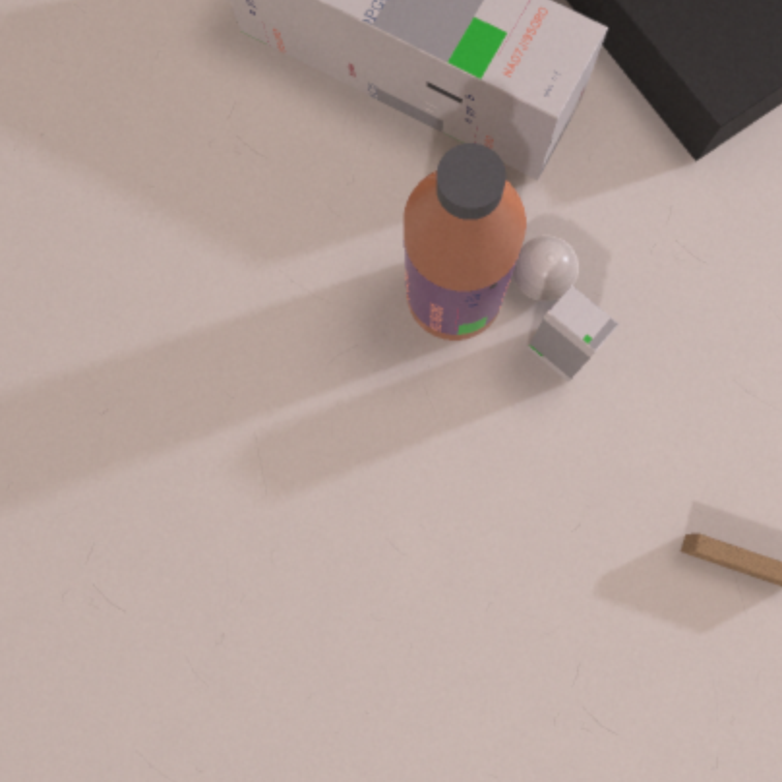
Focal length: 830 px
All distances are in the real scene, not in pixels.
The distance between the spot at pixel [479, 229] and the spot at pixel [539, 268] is 12 cm.
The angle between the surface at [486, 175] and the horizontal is 0°.
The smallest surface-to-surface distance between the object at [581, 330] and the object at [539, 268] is 1 cm.
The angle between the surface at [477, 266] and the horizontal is 63°.
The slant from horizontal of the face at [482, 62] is 0°.
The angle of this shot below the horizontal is 79°.
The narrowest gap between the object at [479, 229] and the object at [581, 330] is 3 cm.
